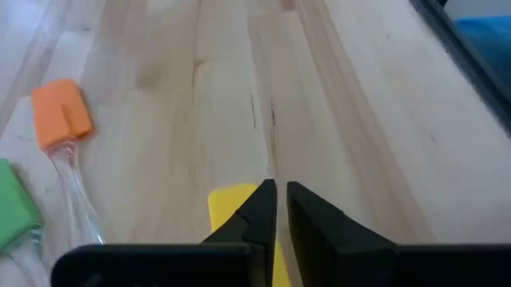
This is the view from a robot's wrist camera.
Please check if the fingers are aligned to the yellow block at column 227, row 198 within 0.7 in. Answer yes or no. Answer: No.
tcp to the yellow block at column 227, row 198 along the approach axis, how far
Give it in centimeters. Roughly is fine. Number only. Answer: 2
